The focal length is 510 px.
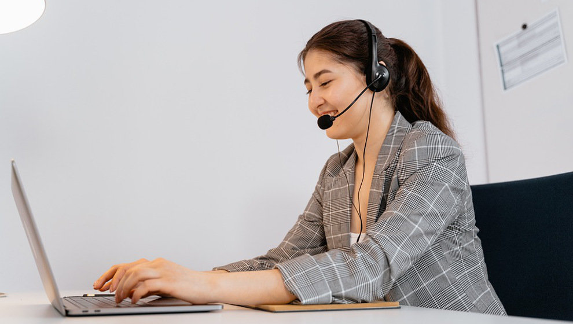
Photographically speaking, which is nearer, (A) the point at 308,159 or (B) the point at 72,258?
(B) the point at 72,258

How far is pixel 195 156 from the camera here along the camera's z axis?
1.62 metres

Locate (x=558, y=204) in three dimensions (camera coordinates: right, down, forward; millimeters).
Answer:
(588, 92, 1104)

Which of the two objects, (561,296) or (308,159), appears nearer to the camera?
(561,296)

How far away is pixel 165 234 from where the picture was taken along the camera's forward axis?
1560mm

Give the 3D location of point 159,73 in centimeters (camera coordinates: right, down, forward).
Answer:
(-40, -28, 161)

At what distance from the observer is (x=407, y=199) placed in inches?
35.7

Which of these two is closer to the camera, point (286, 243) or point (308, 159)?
point (286, 243)

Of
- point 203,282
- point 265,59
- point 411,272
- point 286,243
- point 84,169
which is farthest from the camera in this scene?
point 265,59

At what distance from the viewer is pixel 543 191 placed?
1135mm

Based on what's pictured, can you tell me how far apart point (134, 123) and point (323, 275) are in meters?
1.00

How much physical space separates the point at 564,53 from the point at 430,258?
940mm

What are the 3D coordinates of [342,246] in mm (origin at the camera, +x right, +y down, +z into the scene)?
(126, 189, 1150)

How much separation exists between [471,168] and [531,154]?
0.26 m

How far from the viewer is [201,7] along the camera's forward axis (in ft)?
5.55

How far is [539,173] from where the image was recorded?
165 cm

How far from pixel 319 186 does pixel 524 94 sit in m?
0.86

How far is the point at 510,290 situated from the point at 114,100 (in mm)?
1204

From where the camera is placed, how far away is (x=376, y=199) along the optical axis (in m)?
1.06

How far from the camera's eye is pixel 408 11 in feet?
6.63

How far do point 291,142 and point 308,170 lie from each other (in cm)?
11

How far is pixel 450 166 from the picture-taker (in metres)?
1.00

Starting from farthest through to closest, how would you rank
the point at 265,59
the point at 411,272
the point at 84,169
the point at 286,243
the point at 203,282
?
the point at 265,59 → the point at 84,169 → the point at 286,243 → the point at 411,272 → the point at 203,282
